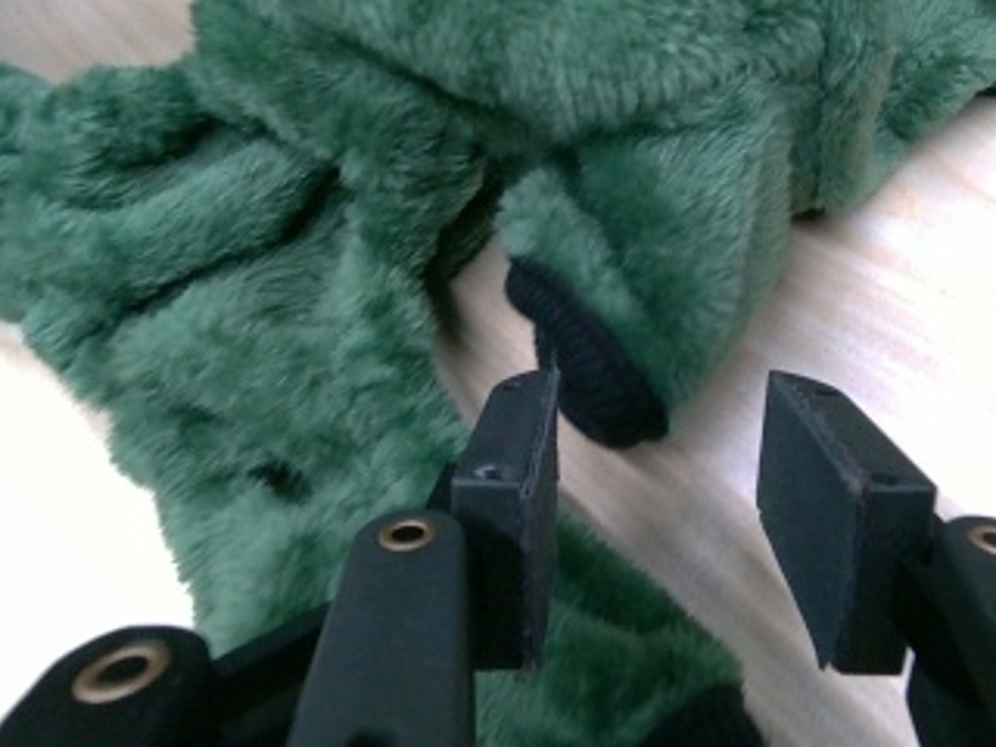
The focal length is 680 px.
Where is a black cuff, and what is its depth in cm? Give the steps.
Pixel: (611, 403)
Opposite edges: (516, 263), (637, 444)
Size in the image = √((637 - 516)² + (444 - 263)²) = 218 px
Physical size ≈ 3.8 cm
Depth = focal length · physical size / size in the image = 680 · 3.8 / 218 = 11.9 cm
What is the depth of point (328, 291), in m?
0.144
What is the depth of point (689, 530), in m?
0.123
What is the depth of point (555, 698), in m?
0.088
